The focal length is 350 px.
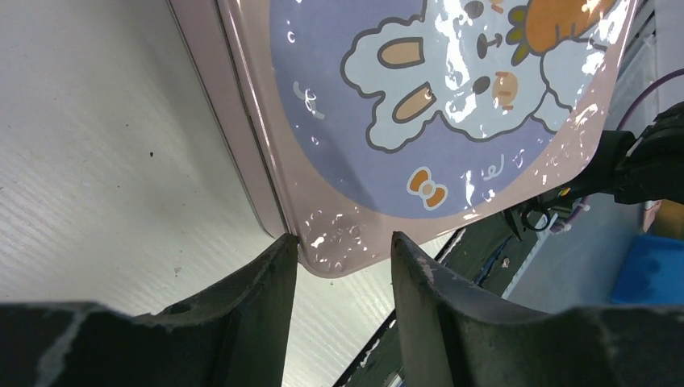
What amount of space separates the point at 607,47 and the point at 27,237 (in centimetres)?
27.7

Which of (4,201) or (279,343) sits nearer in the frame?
(279,343)

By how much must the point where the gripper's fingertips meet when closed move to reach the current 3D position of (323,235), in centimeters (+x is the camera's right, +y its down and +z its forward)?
(-0.8, -0.1, 0.2)

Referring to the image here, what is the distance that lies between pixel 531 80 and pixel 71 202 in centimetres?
21.3

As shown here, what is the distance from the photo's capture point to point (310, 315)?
23.2 centimetres

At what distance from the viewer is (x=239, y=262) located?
0.20 metres

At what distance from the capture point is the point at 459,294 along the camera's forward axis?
82 millimetres

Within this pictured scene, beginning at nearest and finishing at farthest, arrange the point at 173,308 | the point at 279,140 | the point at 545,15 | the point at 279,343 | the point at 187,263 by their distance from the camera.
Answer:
1. the point at 173,308
2. the point at 279,343
3. the point at 279,140
4. the point at 545,15
5. the point at 187,263

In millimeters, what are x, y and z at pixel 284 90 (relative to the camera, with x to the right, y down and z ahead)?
(-22, -37, 124)

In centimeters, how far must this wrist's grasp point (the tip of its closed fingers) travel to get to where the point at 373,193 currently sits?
2.4

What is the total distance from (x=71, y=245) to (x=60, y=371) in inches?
5.96

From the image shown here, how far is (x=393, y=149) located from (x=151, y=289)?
13.6 centimetres

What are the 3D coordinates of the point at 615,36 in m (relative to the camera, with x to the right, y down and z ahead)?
(0.132, -0.078, 0.169)

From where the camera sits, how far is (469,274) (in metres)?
0.33

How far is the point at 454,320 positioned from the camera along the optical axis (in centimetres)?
6.2

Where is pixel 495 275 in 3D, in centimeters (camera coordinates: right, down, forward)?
(15.1, 8.2, 35.3)

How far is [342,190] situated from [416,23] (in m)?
0.07

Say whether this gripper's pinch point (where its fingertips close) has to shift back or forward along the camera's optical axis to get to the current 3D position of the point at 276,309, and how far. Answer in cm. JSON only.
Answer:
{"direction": "back", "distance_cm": 4.9}

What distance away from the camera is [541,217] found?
1.275 feet

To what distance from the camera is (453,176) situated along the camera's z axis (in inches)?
6.65

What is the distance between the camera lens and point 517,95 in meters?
0.16

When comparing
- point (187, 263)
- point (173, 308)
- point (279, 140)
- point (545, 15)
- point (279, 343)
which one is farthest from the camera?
point (187, 263)

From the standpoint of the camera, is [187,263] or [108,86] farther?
[187,263]

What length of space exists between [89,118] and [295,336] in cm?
16.7

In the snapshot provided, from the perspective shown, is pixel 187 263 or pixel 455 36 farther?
pixel 187 263

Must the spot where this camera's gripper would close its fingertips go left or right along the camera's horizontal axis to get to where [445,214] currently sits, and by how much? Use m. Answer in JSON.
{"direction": "right", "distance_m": 0.052}

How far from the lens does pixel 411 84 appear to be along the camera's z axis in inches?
5.56
